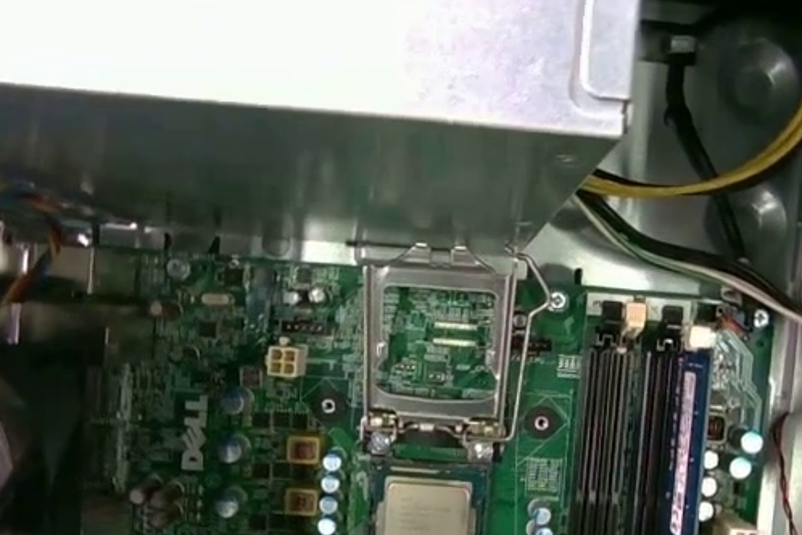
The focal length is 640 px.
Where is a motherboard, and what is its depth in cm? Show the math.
Pixel: (342, 440)
Opposite edges: (113, 487), (757, 490)
Size in pixels = sqrt((757 - 113)^2 + (490 - 487)^2) = 644 px
Actual size: about 23.2 cm
Distance = focal length * actual size / size in pixels = 640 * 23.2 / 644 = 23.1 cm
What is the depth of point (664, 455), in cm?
22.1
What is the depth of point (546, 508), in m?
0.229
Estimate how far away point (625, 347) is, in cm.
22.2
